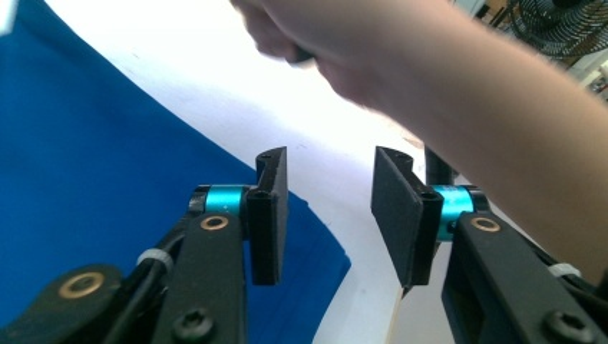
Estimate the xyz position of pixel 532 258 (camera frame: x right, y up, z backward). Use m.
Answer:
(0.046, -0.017, -0.062)

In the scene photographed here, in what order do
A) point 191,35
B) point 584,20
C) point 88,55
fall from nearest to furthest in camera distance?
point 88,55, point 191,35, point 584,20

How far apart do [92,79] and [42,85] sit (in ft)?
0.082

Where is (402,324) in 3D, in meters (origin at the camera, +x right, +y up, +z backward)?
(0.054, -0.084, -0.171)

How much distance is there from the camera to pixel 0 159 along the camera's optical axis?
0.139 metres

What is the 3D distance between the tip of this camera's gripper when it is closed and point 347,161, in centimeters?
14.0

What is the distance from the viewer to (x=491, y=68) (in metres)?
0.127

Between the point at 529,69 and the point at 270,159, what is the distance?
114 millimetres

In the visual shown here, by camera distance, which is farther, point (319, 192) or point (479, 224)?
point (319, 192)

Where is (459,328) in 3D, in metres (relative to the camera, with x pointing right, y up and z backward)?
(0.036, -0.037, -0.072)

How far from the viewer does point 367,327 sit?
0.162 meters

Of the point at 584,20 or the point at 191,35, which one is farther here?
the point at 584,20

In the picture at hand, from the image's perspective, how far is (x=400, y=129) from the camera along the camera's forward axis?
1.050 feet

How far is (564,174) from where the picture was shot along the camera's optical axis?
5.14 inches

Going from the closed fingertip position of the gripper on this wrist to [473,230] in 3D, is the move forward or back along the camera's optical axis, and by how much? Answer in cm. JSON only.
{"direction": "back", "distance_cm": 4.0}

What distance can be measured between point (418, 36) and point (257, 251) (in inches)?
4.30

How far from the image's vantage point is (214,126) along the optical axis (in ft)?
0.702

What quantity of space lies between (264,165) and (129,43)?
0.205 meters

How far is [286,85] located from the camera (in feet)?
0.944

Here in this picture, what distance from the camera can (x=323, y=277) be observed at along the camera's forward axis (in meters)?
0.165

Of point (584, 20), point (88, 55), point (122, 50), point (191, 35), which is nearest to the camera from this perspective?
point (88, 55)

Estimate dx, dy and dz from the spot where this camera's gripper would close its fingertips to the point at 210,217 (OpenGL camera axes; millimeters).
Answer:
(-33, -9, 36)

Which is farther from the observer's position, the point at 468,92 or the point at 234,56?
the point at 234,56

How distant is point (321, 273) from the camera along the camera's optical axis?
0.166 m

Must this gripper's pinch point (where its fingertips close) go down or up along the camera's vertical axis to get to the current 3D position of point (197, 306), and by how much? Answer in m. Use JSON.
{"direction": "down", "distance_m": 0.020}

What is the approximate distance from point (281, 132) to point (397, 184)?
15.6cm
